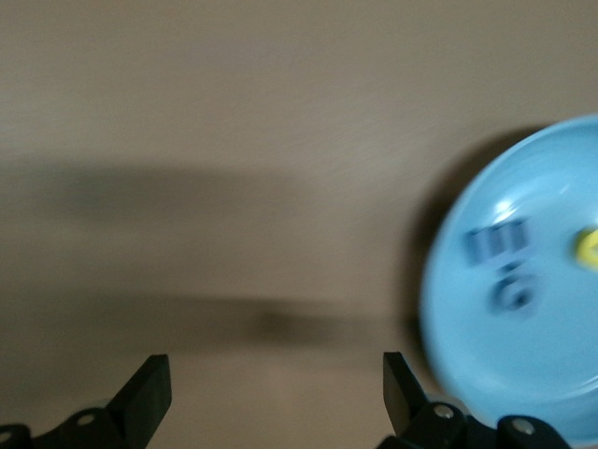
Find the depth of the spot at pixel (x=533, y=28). Somewhere near 0.211 m.
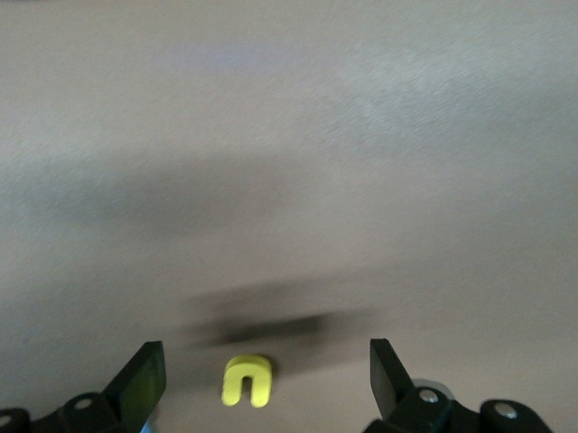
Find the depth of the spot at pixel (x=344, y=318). Somewhere near 0.179 m.
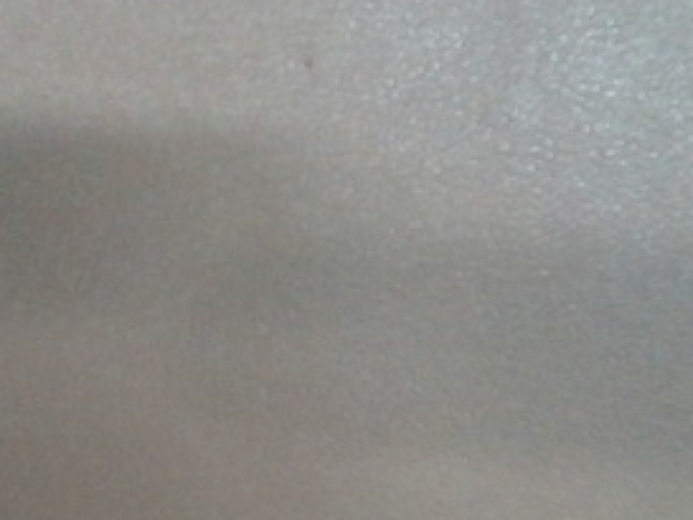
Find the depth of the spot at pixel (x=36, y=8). Somewhere near 0.131 m.
